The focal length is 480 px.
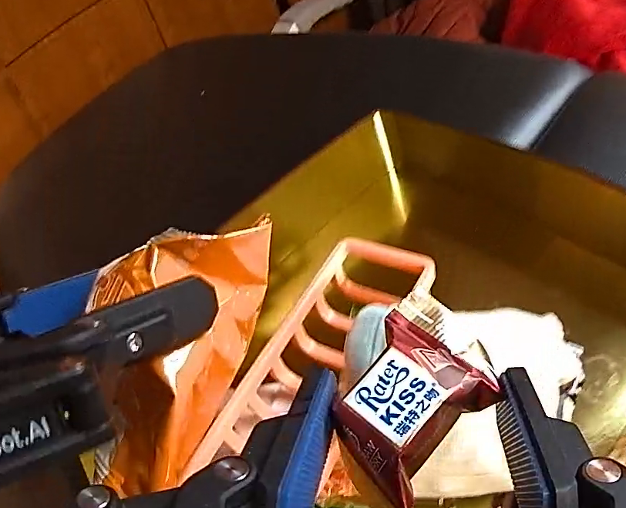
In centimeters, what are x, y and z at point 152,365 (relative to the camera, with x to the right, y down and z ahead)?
(-5.2, 3.4, 14.2)

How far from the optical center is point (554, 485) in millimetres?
66

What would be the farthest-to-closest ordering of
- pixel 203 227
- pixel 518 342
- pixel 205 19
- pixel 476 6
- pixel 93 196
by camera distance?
pixel 205 19 → pixel 476 6 → pixel 93 196 → pixel 203 227 → pixel 518 342

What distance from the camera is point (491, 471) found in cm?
13.2

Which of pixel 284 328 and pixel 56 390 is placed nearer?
pixel 56 390

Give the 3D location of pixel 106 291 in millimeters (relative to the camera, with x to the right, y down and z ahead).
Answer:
(-76, 13, 160)

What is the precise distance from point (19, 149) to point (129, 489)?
1.041 m

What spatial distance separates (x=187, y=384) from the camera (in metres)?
0.150

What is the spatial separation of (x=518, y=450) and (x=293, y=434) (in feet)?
0.151

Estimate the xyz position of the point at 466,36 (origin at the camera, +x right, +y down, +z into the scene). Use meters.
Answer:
(0.226, -0.341, 0.655)

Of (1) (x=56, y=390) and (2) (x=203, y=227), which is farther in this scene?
(2) (x=203, y=227)

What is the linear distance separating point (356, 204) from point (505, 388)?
231mm

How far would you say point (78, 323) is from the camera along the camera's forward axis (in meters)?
0.117

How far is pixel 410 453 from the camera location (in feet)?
0.329

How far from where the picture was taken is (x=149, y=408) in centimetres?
14.5

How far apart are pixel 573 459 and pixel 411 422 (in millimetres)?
38

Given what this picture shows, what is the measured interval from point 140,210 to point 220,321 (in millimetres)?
329

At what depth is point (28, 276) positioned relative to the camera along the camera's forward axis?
0.468 m

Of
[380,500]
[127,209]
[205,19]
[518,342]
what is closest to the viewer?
[380,500]

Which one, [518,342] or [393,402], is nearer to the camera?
[393,402]

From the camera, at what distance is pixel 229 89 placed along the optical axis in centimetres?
59.0

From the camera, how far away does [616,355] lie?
0.616ft

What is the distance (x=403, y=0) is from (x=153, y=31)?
639mm
